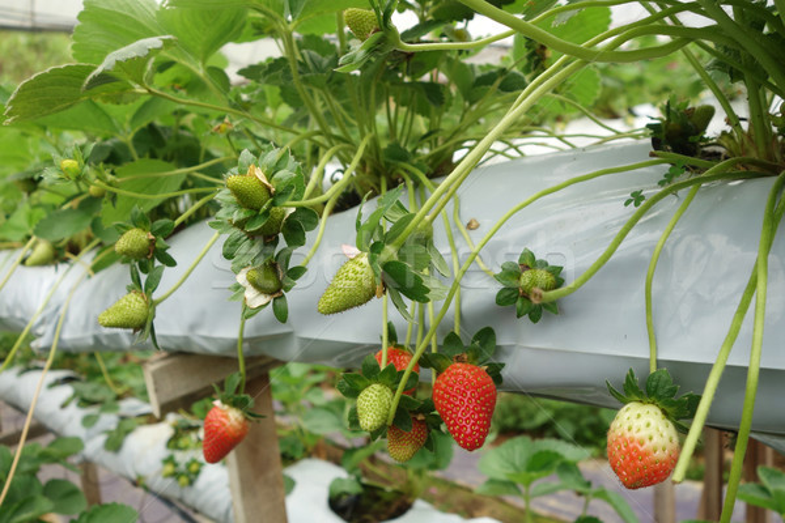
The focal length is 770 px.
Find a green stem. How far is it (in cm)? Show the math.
Location: (754, 352)
Edge pixels: (728, 522), (780, 174)
Size in the image = √((780 − 728)² + (522 − 174)²) = 352 px
Real size ≈ 16.0 cm
Distance = focal length × real size ÷ size in the image = 770 × 16.0 ÷ 352 = 35.0 cm
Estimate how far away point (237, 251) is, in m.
0.417
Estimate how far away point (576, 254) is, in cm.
45.1
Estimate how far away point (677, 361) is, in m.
0.395
